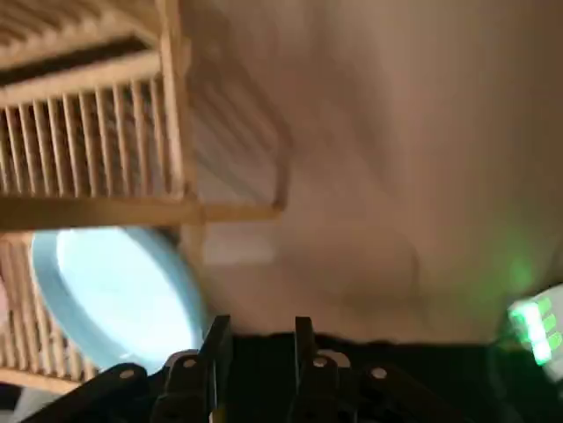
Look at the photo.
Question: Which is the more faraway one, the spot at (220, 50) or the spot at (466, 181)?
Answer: spot at (466, 181)

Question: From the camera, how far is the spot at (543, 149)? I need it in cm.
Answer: 33.0

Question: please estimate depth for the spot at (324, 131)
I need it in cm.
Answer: 36.9

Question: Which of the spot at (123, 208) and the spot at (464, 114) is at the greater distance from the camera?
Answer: spot at (464, 114)

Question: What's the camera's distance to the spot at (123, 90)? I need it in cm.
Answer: 33.0

